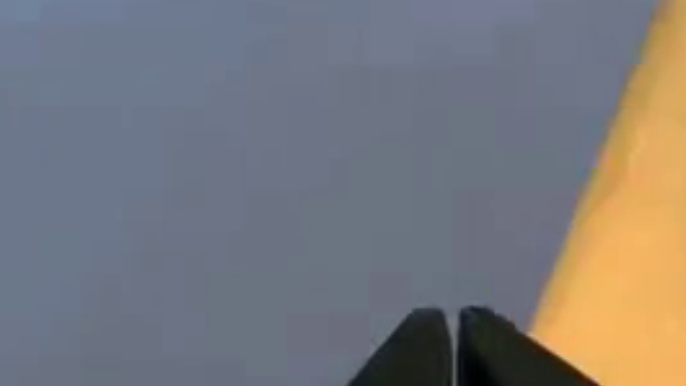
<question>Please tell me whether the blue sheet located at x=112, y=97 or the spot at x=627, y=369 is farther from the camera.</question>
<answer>The blue sheet located at x=112, y=97 sits farther back.</answer>
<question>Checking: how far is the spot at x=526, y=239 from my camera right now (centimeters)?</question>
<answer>Maybe 17.1cm.</answer>
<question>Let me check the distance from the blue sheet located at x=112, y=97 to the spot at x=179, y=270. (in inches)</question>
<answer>About 1.7in.</answer>
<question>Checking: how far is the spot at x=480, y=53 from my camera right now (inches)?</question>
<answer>The depth is 7.5in.</answer>
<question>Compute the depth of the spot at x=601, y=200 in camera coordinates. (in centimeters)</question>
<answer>Approximately 17.5cm.</answer>
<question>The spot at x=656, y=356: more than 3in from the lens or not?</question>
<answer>Yep</answer>
